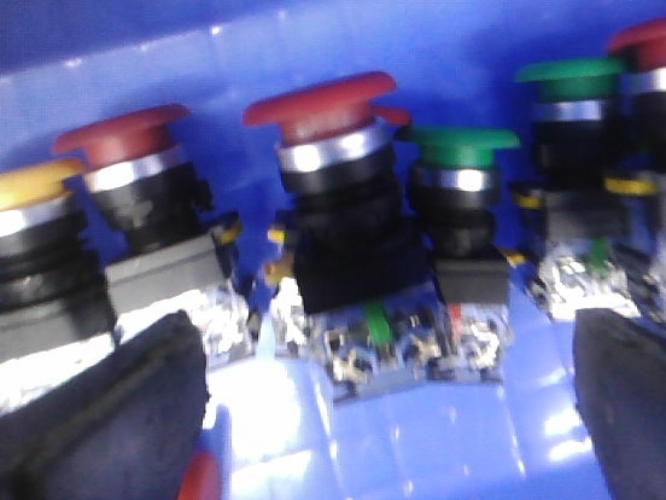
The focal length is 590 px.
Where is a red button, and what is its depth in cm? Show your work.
Position in the image: (133, 135)
Endpoints: (117, 117), (129, 159)
Apparent size = sqrt((129 - 117)**2 + (159 - 117)**2) = 44 px
Real size ~ 1.2 cm
Depth = focal length * real size / apparent size = 590 * 1.2 / 44 = 16.1 cm
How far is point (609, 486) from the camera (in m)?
0.100
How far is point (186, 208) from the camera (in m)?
0.173
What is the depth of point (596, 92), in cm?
17.5
